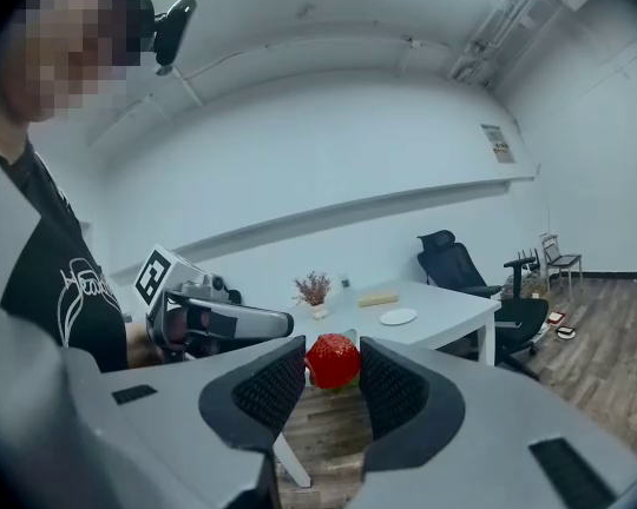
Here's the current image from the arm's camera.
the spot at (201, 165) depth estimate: 1.4 metres
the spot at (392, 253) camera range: 1.5 metres
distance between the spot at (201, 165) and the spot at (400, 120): 1.9 metres
